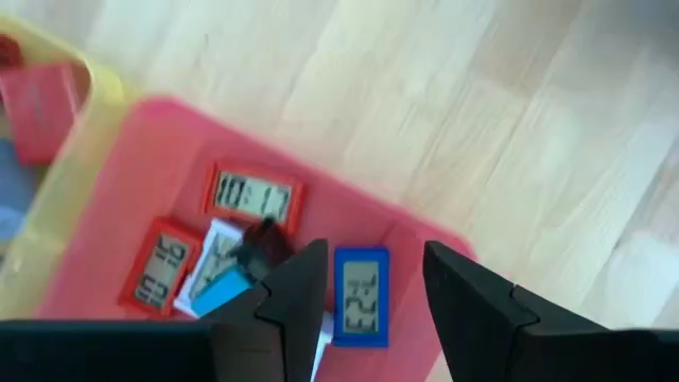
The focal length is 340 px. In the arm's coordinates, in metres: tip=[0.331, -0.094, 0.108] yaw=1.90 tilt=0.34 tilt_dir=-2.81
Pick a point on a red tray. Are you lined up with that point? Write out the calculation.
Red tray: pixel (159, 138)
Where the gripper would land: (358, 222)
Offset right in the picture ≈ -0.111 m
Offset up in the picture ≈ 0.050 m
Picture right, in the arm's axes = (cos(yaw), sin(yaw)) = (cos(1.90), sin(1.90)) = (-0.323, 0.946)
Picture up, in the arm's axes = (-sin(yaw), cos(yaw)) = (-0.946, -0.323)
Move = offset right × picture right + offset up × picture up = -0.111 × (-0.323, 0.946) + 0.050 × (-0.946, -0.323) = (-0.011, -0.121) m
Target = tip + move = (0.331, -0.094) + (-0.011, -0.121) = (0.320, -0.215) m
Distance to move = √((-0.011)² + (-0.121)²) = 0.121 m
Lined up (within 0.02 m)? 0.121 ≥ 0.02, so no
